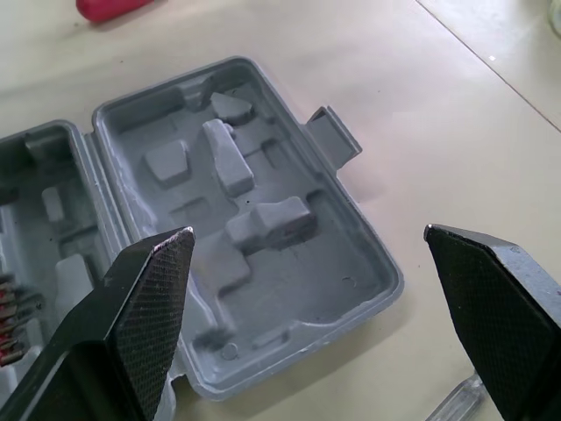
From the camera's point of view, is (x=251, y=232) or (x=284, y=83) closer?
(x=251, y=232)

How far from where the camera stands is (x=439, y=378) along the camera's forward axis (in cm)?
17.3

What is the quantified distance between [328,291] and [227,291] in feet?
0.182

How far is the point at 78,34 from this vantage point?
286 millimetres

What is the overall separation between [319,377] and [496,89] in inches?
9.79

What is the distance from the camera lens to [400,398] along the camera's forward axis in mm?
170

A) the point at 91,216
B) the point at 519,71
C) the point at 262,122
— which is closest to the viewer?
the point at 91,216

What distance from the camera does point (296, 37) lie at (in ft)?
0.932

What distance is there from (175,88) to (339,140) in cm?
12.1

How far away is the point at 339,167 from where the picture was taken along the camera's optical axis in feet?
0.677

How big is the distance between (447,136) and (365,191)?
0.260ft

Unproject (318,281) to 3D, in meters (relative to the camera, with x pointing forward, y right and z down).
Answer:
(0.193, 0.021, 0.039)

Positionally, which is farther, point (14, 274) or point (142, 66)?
point (142, 66)

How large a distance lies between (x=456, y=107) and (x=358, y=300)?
170 mm

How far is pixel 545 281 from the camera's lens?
2.53 inches

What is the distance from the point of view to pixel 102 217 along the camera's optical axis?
0.193 meters

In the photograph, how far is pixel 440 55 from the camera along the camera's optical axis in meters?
0.280

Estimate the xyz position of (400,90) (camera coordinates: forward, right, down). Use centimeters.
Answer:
(26.1, 9.1, -9.3)

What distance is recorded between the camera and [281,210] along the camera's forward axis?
0.199 meters

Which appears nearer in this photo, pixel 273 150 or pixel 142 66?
pixel 273 150

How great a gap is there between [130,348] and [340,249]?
15.2 centimetres

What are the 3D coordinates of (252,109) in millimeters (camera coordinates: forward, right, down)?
(242, -20, -73)

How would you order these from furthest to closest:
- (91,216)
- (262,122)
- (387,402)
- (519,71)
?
(519,71) > (262,122) > (91,216) > (387,402)
